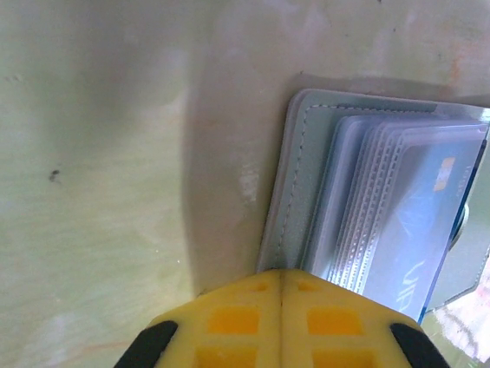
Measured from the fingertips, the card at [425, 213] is 0.05 meters away.
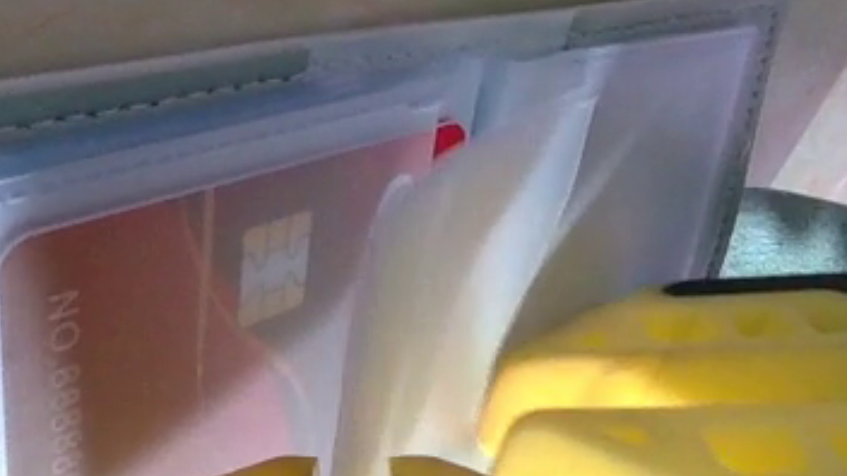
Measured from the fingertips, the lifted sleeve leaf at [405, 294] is 0.02 meters away.
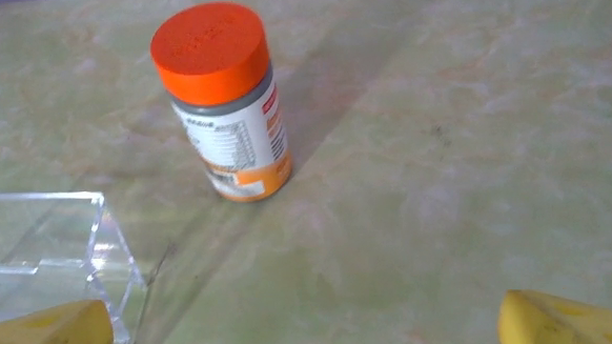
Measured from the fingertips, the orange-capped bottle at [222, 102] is 0.11 meters away.
